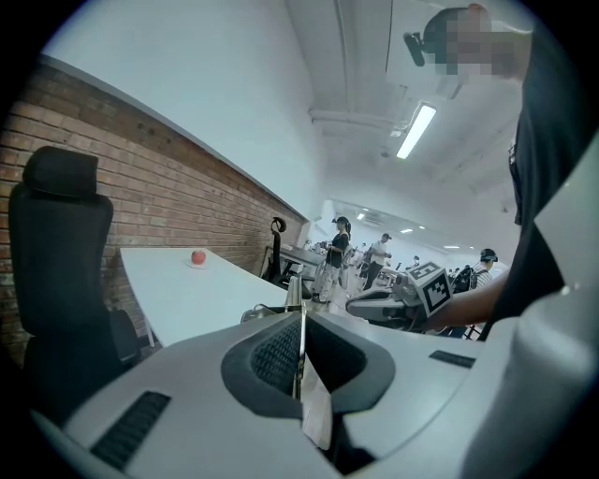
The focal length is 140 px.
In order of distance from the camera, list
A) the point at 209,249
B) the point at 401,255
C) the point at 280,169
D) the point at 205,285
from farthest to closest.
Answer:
the point at 401,255 → the point at 280,169 → the point at 209,249 → the point at 205,285

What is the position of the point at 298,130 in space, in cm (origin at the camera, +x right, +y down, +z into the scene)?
(-3.9, -145.3, 159.0)

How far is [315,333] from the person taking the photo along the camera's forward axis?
0.087 meters

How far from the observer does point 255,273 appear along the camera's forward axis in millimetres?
2008

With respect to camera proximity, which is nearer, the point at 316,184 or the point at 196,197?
the point at 196,197

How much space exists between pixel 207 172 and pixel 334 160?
10.397ft

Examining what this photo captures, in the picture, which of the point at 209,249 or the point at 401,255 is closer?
the point at 209,249

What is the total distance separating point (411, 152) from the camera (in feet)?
7.007

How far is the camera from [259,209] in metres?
1.653

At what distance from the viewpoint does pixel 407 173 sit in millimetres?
2672

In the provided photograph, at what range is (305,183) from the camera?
240.4 cm

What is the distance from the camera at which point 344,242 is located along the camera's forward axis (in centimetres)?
249.1

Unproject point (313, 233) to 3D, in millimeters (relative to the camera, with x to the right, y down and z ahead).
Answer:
(314, -182, 3675)

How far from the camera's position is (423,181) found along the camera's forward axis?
8.394 feet

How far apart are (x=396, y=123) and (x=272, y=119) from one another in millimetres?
1575

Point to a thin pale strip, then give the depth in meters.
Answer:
(295, 293), 0.118 meters

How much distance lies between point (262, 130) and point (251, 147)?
0.219 m

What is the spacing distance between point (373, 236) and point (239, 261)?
12.838 feet
